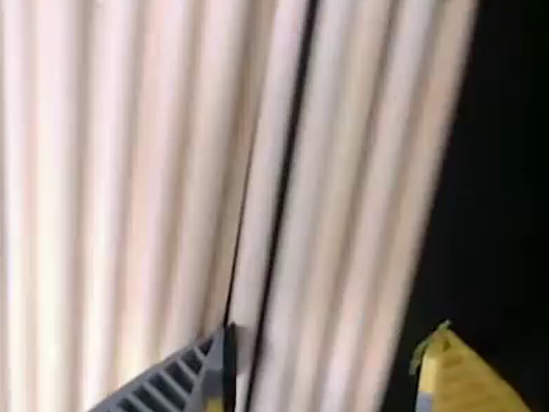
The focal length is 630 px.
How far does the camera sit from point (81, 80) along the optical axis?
117mm

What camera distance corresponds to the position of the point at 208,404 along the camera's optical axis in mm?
112

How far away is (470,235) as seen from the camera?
0.363 ft

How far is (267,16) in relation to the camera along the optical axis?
4.02 inches

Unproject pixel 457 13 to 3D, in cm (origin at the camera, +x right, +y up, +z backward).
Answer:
(2.8, 2.9, -10.0)

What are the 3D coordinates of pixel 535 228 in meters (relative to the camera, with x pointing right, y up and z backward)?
(0.045, -0.004, -0.110)

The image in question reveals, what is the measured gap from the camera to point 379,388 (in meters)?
0.116

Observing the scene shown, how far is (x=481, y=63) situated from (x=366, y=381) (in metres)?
0.058

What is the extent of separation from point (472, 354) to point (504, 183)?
31 millimetres

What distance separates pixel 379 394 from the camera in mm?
117

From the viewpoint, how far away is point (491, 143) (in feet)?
0.347

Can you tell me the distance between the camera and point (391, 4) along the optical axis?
9.7 centimetres

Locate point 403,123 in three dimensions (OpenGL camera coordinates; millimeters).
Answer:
(20, 13, -100)

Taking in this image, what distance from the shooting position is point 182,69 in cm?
10.7

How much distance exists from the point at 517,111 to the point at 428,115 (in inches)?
0.61

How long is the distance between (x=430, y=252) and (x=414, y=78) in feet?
0.096
